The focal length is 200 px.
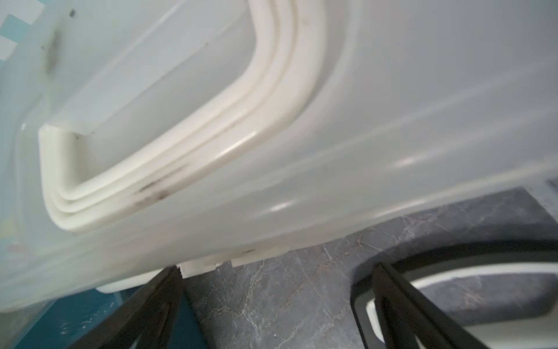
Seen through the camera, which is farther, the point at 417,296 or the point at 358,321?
the point at 358,321

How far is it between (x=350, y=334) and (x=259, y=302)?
0.076m

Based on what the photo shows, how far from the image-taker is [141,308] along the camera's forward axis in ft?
0.233

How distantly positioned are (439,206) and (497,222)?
0.030 m

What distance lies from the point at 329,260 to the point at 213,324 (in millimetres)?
130

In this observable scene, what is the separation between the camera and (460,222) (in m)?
0.129

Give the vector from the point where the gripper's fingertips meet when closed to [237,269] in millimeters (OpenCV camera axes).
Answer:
(-36, 38, 90)

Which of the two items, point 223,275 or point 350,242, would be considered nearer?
point 350,242

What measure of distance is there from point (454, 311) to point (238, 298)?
162mm

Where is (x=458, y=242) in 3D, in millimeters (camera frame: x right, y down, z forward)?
(121, 45, 128)

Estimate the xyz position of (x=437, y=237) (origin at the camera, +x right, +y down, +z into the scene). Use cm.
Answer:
(11.1, 4.3, 13.3)

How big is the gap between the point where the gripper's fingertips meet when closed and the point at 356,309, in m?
0.079

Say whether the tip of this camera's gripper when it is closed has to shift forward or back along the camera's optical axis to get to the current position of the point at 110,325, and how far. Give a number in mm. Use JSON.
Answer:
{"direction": "back", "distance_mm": 33}

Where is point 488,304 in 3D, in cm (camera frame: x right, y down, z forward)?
(13.2, 7.7, 12.0)

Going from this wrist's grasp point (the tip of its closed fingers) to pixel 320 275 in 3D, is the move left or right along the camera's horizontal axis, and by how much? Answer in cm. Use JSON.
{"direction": "right", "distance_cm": 3.6}

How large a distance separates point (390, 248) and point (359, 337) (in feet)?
0.214

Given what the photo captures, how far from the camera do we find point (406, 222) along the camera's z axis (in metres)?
0.140

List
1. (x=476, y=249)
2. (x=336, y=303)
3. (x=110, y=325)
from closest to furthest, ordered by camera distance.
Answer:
(x=110, y=325), (x=476, y=249), (x=336, y=303)

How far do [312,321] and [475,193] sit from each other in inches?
5.69

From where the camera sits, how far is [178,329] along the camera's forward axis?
6.85 inches

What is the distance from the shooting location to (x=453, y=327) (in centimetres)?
6.0

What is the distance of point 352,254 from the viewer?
0.496ft

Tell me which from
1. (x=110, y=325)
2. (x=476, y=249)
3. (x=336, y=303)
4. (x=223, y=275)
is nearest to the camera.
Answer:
(x=110, y=325)

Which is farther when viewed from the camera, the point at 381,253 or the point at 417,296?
the point at 381,253

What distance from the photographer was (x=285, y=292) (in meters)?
0.167

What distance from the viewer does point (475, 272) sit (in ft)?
0.375

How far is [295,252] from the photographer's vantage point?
168 millimetres
